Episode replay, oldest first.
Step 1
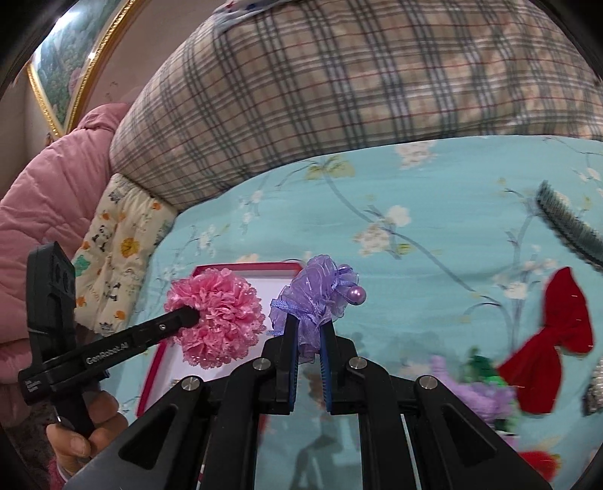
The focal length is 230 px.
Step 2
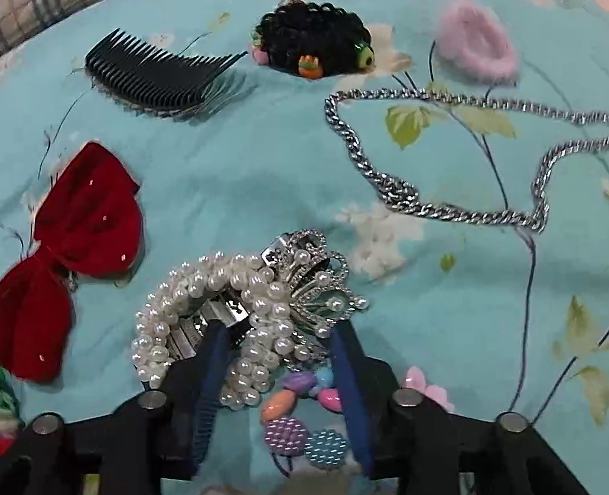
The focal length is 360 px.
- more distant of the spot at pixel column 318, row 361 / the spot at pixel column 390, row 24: The spot at pixel column 390, row 24
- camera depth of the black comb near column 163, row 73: 198 mm
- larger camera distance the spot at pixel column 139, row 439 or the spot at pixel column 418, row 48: The spot at pixel column 418, row 48
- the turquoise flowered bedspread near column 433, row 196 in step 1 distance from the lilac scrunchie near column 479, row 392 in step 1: 225 mm
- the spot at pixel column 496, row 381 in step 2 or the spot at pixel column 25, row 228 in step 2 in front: The spot at pixel column 496, row 381 in step 2
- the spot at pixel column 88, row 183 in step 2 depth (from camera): 164 mm
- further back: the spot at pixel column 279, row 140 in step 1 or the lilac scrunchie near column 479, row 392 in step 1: The spot at pixel column 279, row 140 in step 1
